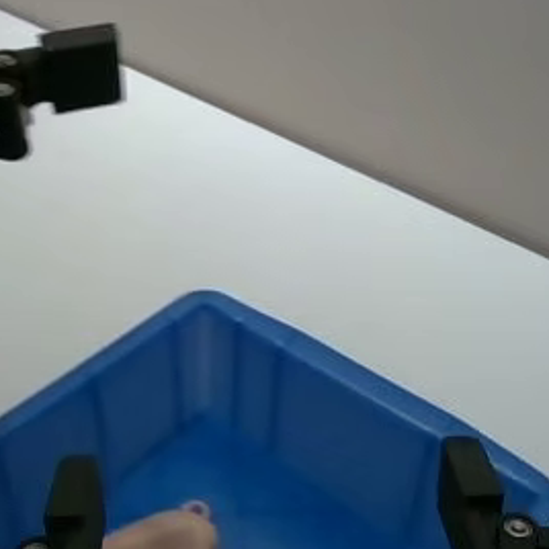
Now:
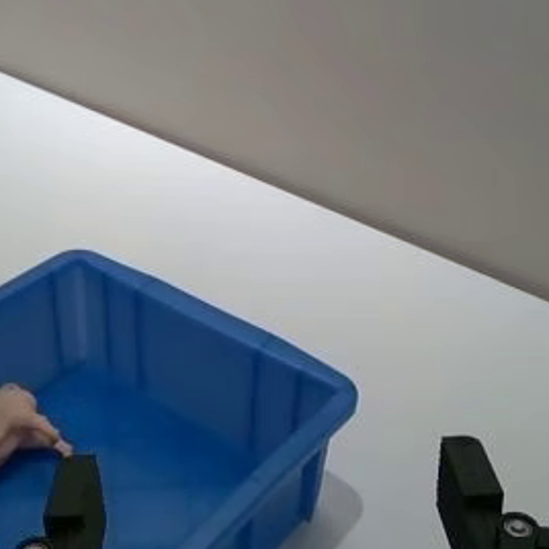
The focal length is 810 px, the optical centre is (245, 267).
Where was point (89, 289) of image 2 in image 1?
[216, 337]
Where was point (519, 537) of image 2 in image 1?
on the gripper
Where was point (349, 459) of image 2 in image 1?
out of view
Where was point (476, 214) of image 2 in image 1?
out of view
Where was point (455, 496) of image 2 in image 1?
on the gripper
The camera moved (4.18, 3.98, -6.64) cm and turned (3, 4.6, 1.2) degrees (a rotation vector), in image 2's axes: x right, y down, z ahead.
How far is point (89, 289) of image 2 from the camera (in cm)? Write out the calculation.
Match in image 1: (216, 337)
Lens distortion: small
Without the rotation = (216, 337) rotated by (-3, -4.6, -1.2) degrees = (152, 382)
Shift in y = 382 - 289 = 93 px
Pixels from centre = 382 - 267 = 115 px
Depth = (focal length · move down - pixels from centre · move ahead) / shift = (810 · 3.98 - 115 · (-6.64)) / 93 = (3223.8 - (-763.6)) / 93 = 3987.4 / 93 = 42.9 cm
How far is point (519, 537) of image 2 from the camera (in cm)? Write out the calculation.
Match in image 1: it moves with the camera, so can't triangulate
Depth ≈ 14.9 cm
